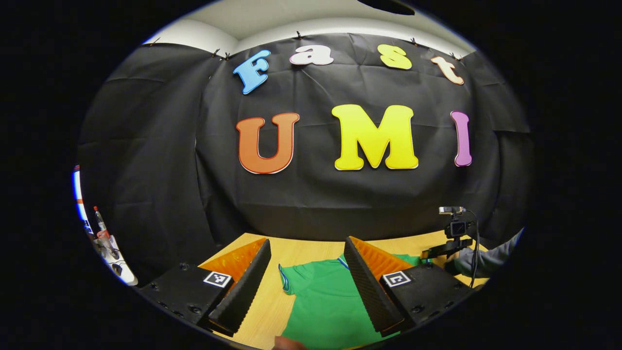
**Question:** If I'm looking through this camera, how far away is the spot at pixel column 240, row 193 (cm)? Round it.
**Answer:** 65 cm.

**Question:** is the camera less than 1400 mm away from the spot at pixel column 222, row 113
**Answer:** Yes.

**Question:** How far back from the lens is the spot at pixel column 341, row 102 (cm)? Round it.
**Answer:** 57 cm.

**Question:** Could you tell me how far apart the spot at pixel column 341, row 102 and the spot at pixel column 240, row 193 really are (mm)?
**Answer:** 629 mm.

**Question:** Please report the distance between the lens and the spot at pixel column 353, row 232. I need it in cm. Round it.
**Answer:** 57 cm.

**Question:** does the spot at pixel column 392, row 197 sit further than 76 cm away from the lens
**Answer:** No.

